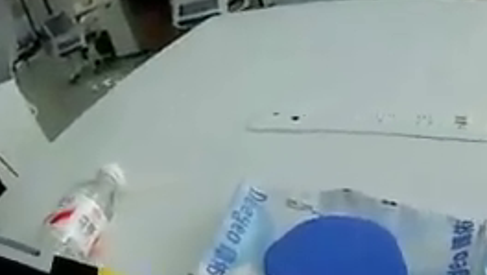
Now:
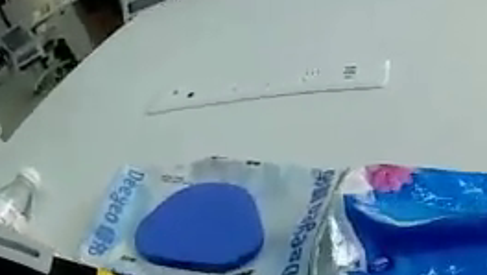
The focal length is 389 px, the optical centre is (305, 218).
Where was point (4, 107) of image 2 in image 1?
[40, 91]
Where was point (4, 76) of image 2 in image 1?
[41, 60]
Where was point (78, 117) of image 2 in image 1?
[157, 118]
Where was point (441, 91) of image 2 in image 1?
out of view
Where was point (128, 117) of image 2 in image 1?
[222, 128]
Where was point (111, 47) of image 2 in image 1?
[182, 50]
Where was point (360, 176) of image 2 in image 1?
out of view
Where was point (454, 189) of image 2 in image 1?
out of view
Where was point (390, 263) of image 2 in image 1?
out of view
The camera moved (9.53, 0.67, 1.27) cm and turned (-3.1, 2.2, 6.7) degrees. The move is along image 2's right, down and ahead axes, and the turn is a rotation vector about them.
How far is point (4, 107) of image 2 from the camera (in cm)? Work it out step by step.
Same point in image 1: (40, 91)
Lens distortion: too large to triangulate
Depth by eye ≈ 337.0 cm
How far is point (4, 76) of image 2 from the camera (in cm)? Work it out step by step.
Same point in image 1: (41, 60)
Lens distortion: too large to triangulate
Depth by eye ≈ 354.2 cm
